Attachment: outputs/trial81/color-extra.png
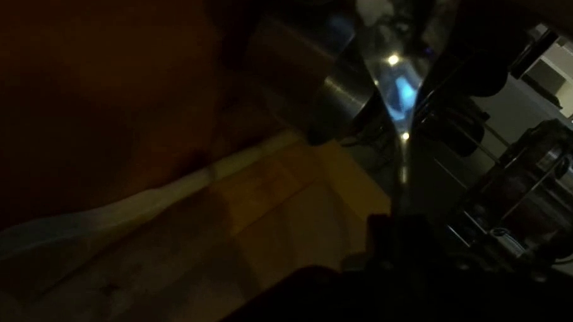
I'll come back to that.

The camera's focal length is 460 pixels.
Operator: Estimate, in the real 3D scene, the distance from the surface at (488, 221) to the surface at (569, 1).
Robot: Roughly 23.0 centimetres in a straight line.
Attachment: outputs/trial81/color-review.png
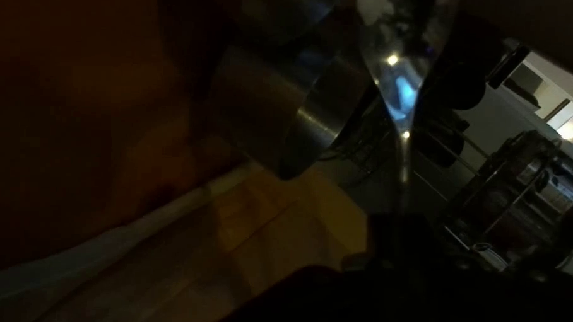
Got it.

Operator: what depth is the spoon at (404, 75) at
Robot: About 14.3 centimetres.
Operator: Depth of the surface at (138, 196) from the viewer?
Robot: Depth: 25.7 centimetres.
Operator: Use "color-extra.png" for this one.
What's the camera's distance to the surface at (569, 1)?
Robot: About 26.5 centimetres from the camera.
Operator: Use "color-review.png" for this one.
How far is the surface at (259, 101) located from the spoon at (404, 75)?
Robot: About 6.7 centimetres, straight-line.
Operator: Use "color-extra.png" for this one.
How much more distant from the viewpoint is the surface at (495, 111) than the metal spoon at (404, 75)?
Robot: Approximately 55.4 centimetres.
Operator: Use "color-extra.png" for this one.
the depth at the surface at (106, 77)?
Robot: I'd say 17.8 centimetres.
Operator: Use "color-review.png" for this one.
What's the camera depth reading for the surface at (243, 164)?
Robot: The camera is 35.0 centimetres from the surface at (243, 164).
